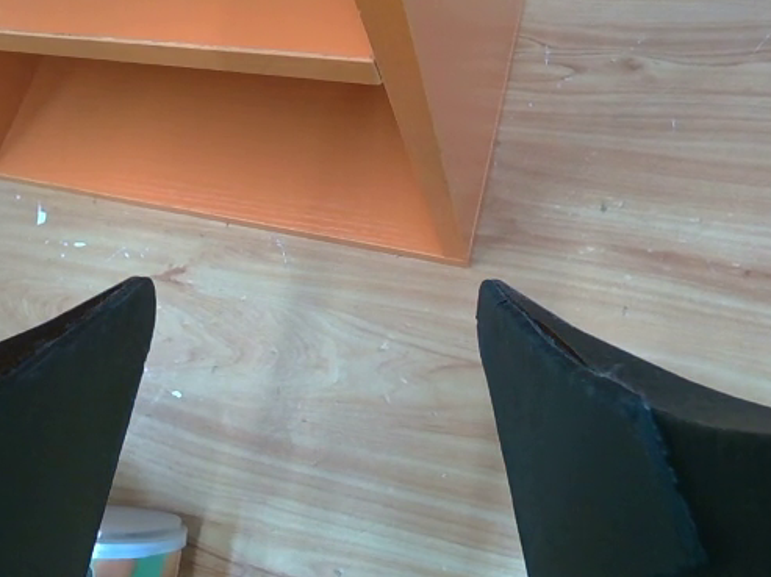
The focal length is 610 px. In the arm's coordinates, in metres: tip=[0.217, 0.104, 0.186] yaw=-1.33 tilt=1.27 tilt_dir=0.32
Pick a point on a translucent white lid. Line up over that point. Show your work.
Translucent white lid: pixel (133, 533)
Spot straight below the gripper: (415, 386)
Error right in the image ≈ -0.121 m
Error up in the image ≈ -0.067 m
Image right, in the arm's axes = (cos(yaw), sin(yaw)) = (cos(-1.33), sin(-1.33)) = (0.238, -0.971)
Image up, in the arm's axes = (-sin(yaw), cos(yaw)) = (0.971, 0.238)
Move = error right · image right + error up · image up = -0.121 · (0.238, -0.971) + (-0.067) · (0.971, 0.238) = (-0.094, 0.102) m
Goal = tip + move = (0.217, 0.104) + (-0.094, 0.102) = (0.123, 0.206) m
Length of the move = √((-0.094)² + 0.102²) = 0.139 m
Lined up already (within 0.02 m)? 0.139 ≥ 0.02, so no
